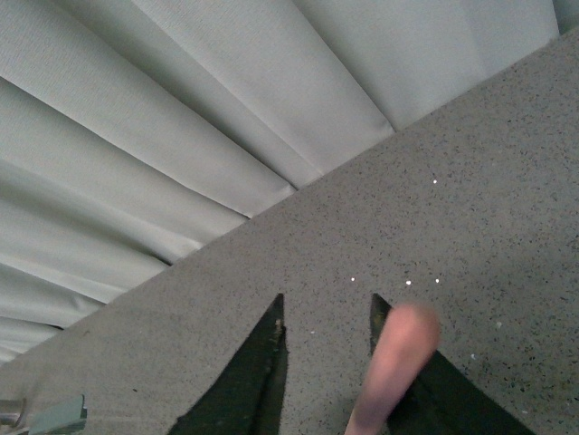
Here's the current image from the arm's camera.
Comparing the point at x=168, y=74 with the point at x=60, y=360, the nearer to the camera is the point at x=168, y=74.
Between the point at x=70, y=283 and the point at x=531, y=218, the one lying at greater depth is the point at x=70, y=283.
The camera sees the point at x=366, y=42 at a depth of 13 inches.
